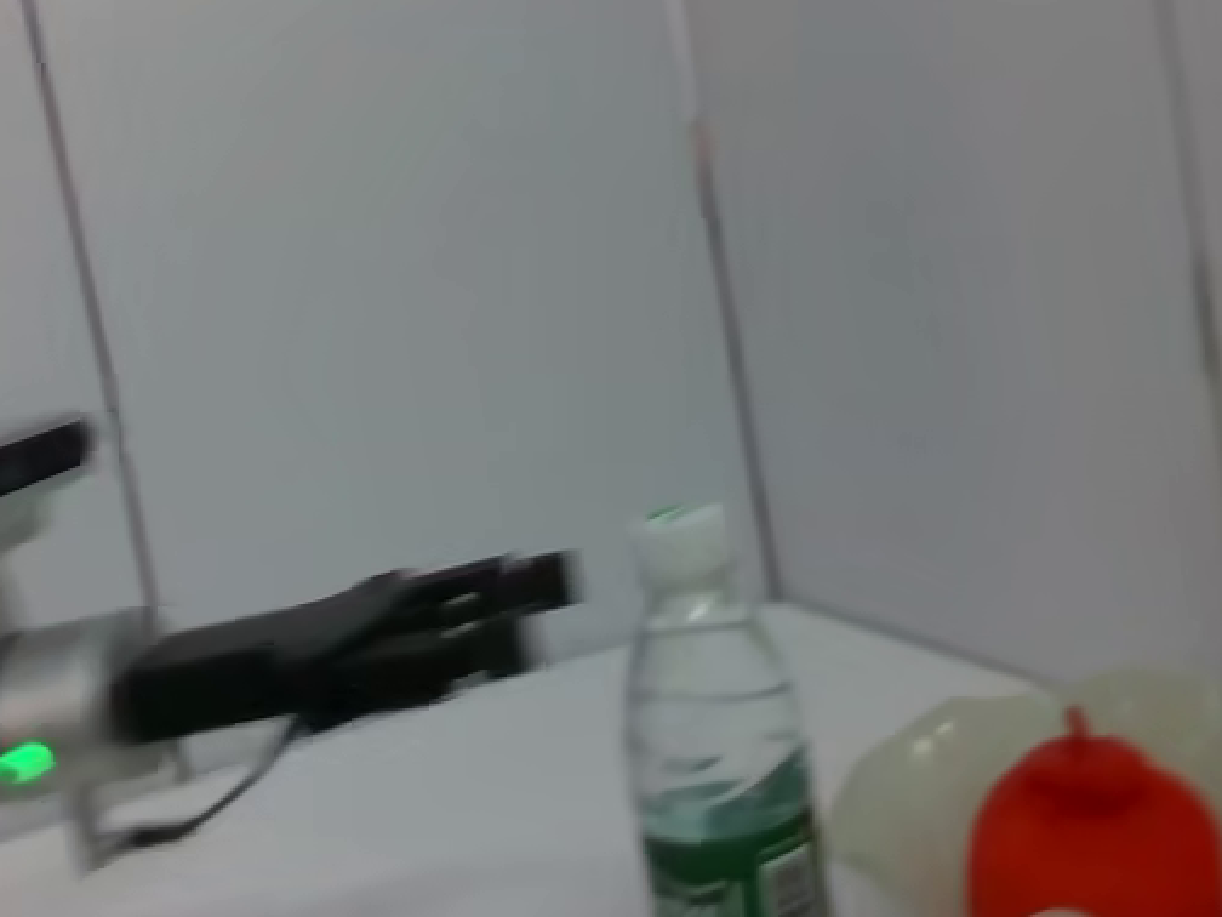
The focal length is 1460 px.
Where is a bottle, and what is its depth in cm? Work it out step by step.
Pixel: (716, 748)
Opposite edges: (624, 728), (797, 706)
Size in pixels = √((797 - 624)² + (728 - 706)²) = 174 px
Physical size ≈ 5.6 cm
Depth = focal length · physical size / size in pixels = 1460 · 5.6 / 174 = 47.0 cm
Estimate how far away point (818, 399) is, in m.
0.906
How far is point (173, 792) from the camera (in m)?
0.839
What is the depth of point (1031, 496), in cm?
73.8
